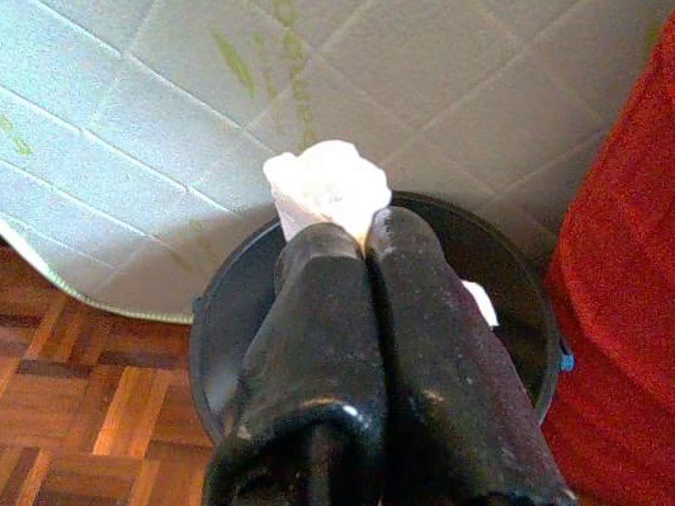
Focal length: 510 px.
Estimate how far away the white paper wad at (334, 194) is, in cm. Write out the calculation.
Physical size: about 2.5 cm
Endpoints: (278, 213), (386, 177)
Size in the image = sqrt((386 - 278)^2 + (213 - 177)^2) = 114 px
Distance = focal length * physical size / size in the image = 510 * 2.5 / 114 = 11.2 cm
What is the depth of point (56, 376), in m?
0.772
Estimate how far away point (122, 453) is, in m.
0.693
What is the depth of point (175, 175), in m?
0.503
